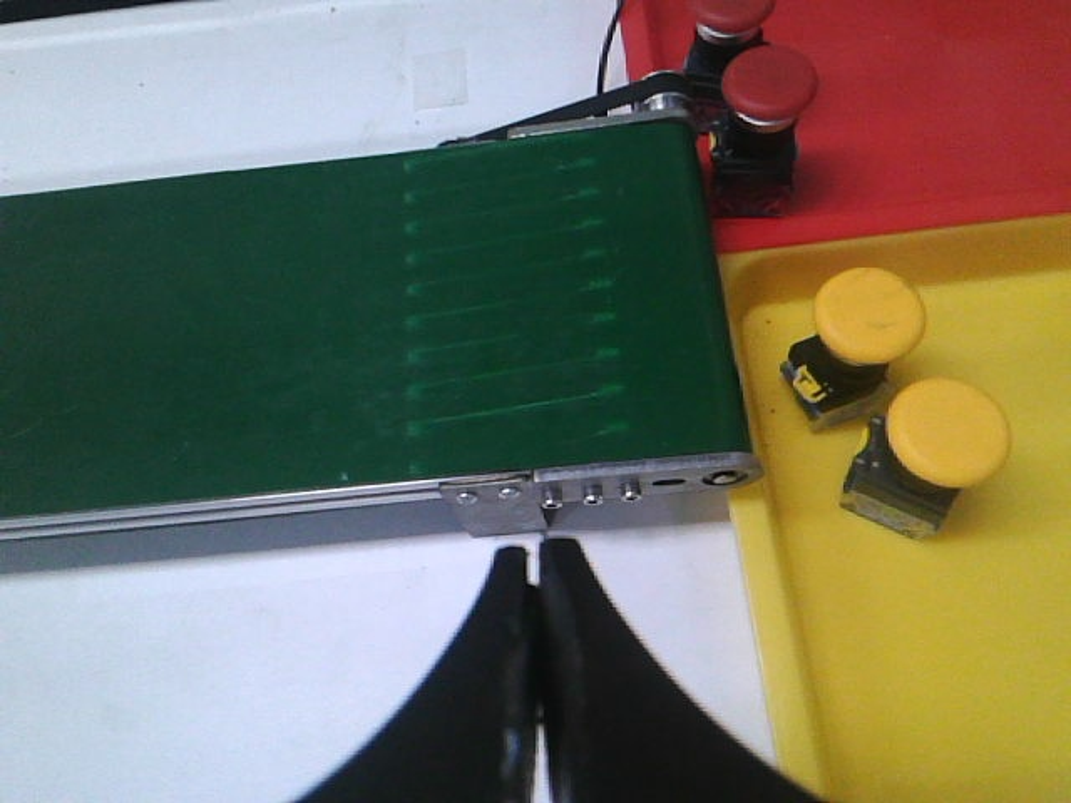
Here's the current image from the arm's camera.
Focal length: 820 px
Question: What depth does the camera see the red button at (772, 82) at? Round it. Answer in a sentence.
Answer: The red button at (772, 82) lies at roughly 13 inches from the camera.

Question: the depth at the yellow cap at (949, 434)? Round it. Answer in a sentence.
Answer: The camera sees the yellow cap at (949, 434) at a depth of 11 inches.

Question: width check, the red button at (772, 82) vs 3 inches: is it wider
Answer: No

